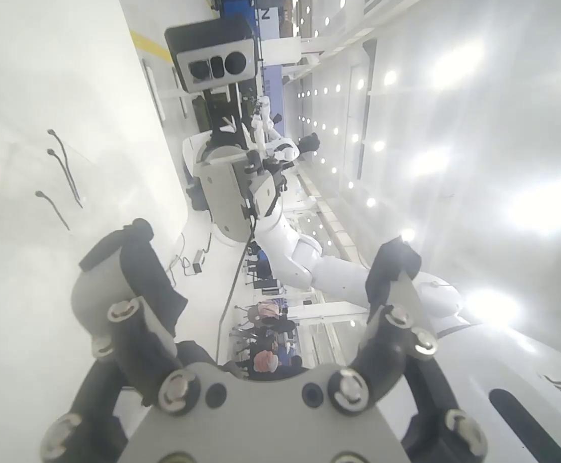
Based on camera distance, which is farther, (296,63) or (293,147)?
(296,63)

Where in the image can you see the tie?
(64, 166)

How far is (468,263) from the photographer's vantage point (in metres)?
3.773

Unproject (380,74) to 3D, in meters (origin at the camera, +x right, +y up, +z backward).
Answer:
(2.058, 3.258, -4.852)

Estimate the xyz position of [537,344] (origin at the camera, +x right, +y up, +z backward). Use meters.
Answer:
(0.357, -0.159, -0.328)

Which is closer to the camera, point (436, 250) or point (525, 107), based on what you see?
point (525, 107)

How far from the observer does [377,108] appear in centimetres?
504.2

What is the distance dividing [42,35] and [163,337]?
0.411 metres

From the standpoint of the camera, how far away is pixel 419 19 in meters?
4.004

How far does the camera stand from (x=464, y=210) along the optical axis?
12.194 feet

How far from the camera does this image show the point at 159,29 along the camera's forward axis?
6.999 feet

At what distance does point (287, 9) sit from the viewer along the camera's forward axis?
5206mm

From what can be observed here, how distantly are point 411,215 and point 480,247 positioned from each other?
1.239 m

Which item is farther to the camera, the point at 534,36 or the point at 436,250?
the point at 436,250

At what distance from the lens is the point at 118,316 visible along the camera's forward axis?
7.0 cm

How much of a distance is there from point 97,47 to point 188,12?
4.009m

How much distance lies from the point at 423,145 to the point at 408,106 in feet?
2.702

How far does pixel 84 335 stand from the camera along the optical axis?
266 millimetres
